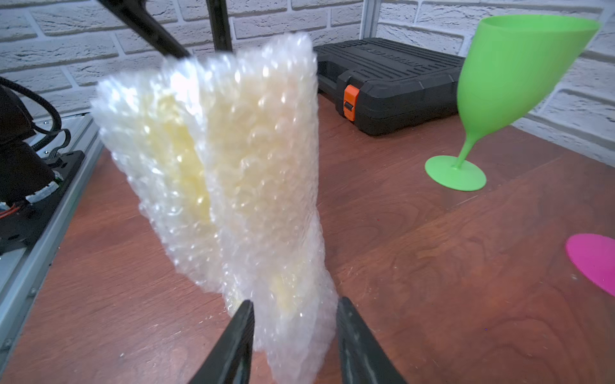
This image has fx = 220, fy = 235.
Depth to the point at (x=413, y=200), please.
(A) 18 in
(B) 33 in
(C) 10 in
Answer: (C)
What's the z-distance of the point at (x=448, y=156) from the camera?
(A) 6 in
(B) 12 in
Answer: (B)
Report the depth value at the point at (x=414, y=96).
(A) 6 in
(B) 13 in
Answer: (B)
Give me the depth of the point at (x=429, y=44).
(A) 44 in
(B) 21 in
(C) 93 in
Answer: (B)
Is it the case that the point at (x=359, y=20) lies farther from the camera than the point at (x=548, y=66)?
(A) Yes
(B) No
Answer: (A)
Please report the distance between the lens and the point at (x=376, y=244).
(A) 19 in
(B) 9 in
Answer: (B)
